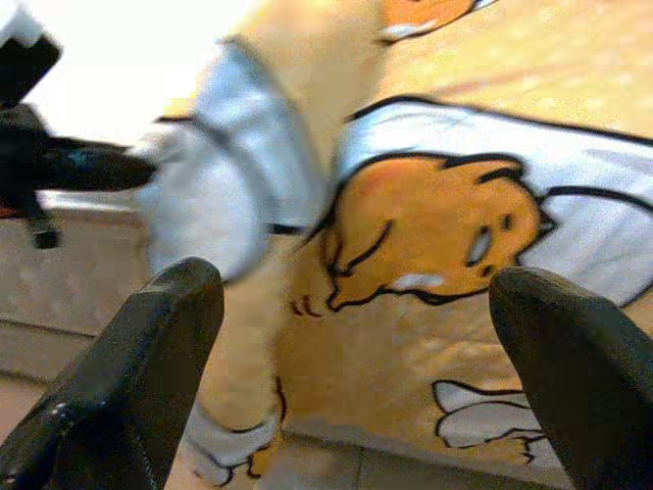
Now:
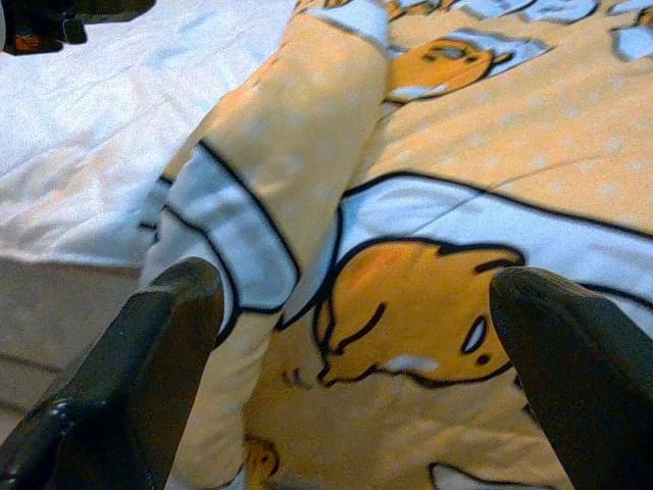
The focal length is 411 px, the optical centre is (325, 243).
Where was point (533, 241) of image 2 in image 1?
[528, 151]
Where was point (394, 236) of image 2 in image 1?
[396, 156]
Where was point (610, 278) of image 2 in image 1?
[601, 180]
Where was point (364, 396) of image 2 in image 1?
[372, 319]
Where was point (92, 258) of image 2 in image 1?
[97, 202]
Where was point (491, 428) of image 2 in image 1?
[493, 338]
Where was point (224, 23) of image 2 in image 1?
out of view
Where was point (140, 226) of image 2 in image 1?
hidden
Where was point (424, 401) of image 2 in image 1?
[430, 318]
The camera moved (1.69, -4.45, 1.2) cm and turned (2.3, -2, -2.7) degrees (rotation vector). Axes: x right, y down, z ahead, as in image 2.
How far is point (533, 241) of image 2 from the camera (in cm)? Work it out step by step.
In image 1: (528, 151)
Lens distortion: small
Corrected for the turn = (528, 151) rotated by (-2.3, 2, 2.7) degrees = (548, 177)
Disparity in y = 177 - 241 = -64 px
Pixels from centre = 177 - 243 = -66 px
Depth = (focal length × move down - pixels from centre × move ahead) / disparity = (411 × (-4.45) - (-66) × 1.2) / (-64) = (-1828.95 - (-79.2)) / (-64) = -1749.75 / (-64) = 27.3 cm
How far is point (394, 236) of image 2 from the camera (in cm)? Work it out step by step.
In image 1: (396, 156)
Lens distortion: small
Corrected for the turn = (396, 156) rotated by (-2.3, 2, 2.7) degrees = (414, 176)
Disparity in y = 176 - 236 = -60 px
Pixels from centre = 176 - 243 = -67 px
Depth = (focal length × move down - pixels from centre × move ahead) / disparity = (411 × (-4.45) - (-67) × 1.2) / (-60) = (-1828.95 - (-80.4)) / (-60) = -1748.55 / (-60) = 29.1 cm
